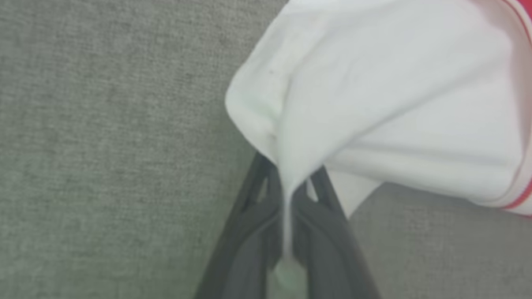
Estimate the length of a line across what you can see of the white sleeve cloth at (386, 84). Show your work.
Physical size: about 10.2 cm
Endpoints: (278, 16), (518, 168)
Apparent size = sqrt((518 - 278)^2 + (168 - 16)^2) = 284 px
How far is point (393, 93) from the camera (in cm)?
12.5
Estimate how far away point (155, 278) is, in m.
0.116
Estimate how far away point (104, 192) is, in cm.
11.6
